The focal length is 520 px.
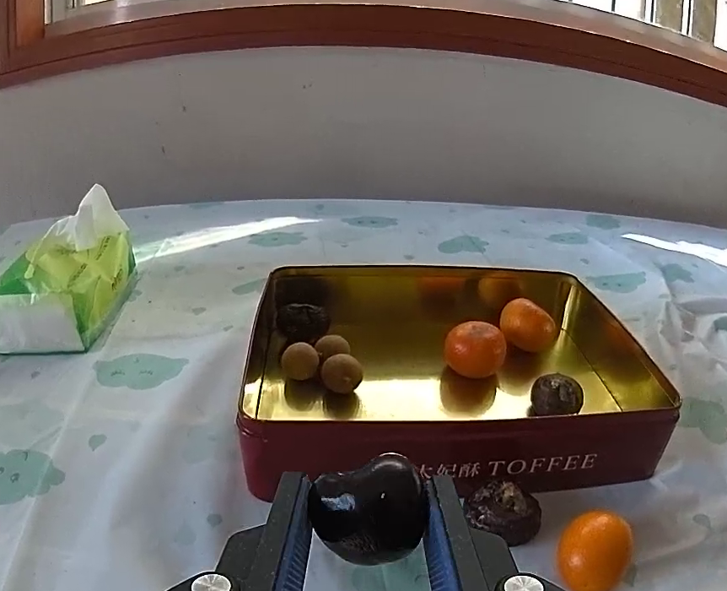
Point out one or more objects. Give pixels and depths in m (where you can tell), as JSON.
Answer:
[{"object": "red TOFFEE tin", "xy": [460, 462]}, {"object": "green tissue box", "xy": [59, 297], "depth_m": 0.338}, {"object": "glossy dark fruit", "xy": [367, 517], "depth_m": 0.105}, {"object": "small orange", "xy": [595, 550], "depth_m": 0.184}]

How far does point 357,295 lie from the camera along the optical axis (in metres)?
0.39

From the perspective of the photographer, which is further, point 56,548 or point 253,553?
point 56,548

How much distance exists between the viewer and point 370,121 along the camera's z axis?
773 mm

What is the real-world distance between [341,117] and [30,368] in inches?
23.02

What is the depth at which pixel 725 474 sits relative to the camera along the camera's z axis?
25.3 cm

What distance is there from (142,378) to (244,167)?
0.53 m

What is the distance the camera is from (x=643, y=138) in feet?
2.57

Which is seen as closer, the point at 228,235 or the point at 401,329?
the point at 401,329

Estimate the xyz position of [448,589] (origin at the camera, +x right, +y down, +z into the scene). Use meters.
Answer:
(0.015, 0.051, 0.080)

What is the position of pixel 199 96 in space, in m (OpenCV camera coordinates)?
(-0.253, -0.315, 0.743)

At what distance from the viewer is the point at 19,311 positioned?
0.34 m

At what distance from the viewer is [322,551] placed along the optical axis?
8.43 inches

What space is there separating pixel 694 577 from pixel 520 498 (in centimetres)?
10.6

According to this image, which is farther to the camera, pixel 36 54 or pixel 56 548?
pixel 36 54

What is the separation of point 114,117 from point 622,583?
0.87m

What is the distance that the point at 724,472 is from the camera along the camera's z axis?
0.837ft

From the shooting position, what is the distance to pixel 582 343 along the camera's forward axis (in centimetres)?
37.5
